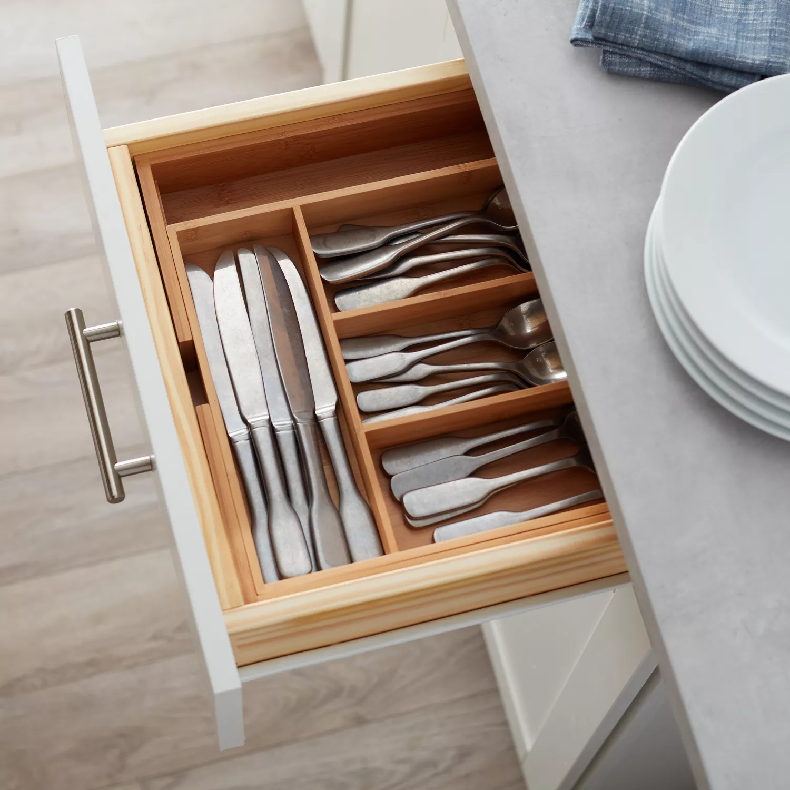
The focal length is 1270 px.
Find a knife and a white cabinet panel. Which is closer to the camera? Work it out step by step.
Knife: at (257, 415), depth ≈ 94.5 cm
White cabinet panel: at (151, 396), depth ≈ 74.9 cm
Compare the depths: 74.9 < 94.5
Closer: white cabinet panel
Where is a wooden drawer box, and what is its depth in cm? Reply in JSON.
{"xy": [286, 205], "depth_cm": 97.5}
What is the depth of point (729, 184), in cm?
78.6
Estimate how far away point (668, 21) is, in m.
0.831
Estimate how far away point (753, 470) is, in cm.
77.0
